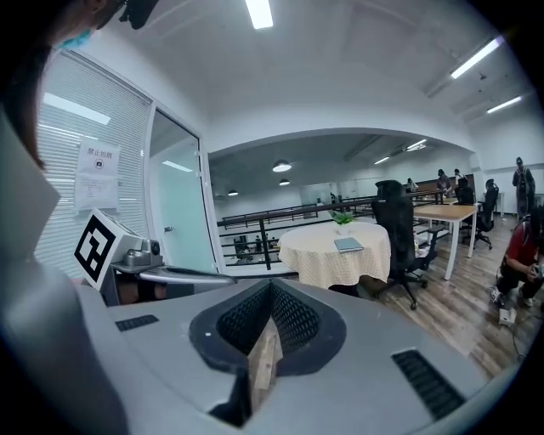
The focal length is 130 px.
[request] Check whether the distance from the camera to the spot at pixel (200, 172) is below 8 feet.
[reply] Yes.
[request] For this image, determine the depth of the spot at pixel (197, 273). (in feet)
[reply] I'd say 0.5 feet.
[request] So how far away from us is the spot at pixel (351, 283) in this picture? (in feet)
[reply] I'd estimate 2.2 feet.
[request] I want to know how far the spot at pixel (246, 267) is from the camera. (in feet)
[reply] I'd say 7.2 feet.
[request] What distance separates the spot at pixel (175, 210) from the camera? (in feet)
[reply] Close to 5.8 feet.
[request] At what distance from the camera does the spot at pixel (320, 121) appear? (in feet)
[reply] I'd estimate 5.4 feet.
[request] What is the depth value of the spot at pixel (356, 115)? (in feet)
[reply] Roughly 5.0 feet.
